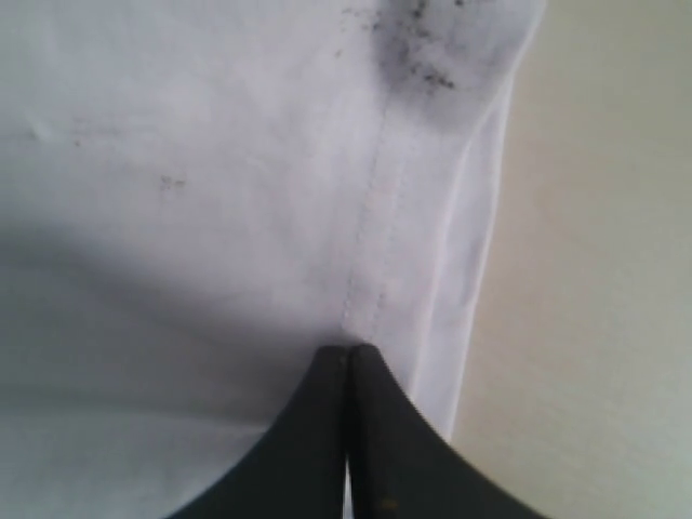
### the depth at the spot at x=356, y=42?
Estimated at 10.1cm.

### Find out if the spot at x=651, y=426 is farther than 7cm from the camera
yep

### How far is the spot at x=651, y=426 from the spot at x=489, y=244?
I get 5.1cm.

